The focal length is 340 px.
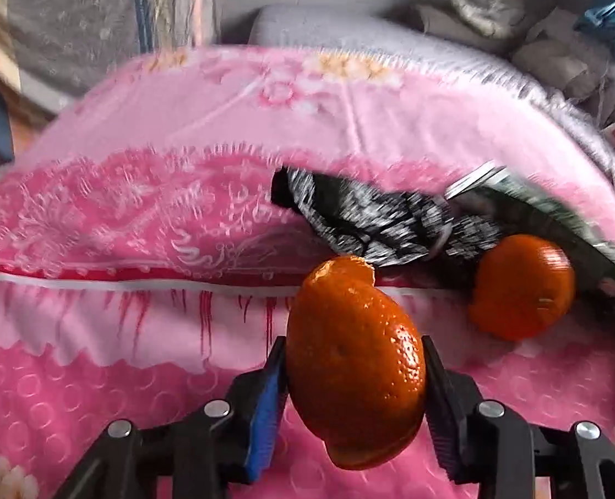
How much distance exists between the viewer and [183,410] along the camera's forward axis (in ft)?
0.419

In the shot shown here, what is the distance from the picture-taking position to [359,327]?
0.098 meters

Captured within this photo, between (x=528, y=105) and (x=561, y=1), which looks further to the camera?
(x=561, y=1)

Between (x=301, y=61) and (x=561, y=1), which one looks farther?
(x=561, y=1)

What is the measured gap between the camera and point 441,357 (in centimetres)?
15.4

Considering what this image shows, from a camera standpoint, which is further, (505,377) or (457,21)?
(457,21)

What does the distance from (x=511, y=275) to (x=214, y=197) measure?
0.608ft

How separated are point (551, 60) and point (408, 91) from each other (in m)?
1.526

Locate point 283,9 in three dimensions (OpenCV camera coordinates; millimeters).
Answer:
(-159, -1156, 1336)

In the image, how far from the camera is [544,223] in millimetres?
181

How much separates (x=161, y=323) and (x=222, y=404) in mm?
91

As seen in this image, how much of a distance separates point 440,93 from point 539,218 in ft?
0.897

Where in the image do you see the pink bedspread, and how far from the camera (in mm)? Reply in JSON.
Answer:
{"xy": [80, 340], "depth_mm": 143}

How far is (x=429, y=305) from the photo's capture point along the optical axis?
175mm

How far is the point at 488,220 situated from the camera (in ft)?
0.642

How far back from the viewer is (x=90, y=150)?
0.250 metres

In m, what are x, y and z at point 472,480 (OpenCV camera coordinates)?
(0.036, 0.054, 0.058)

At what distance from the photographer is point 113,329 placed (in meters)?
0.150
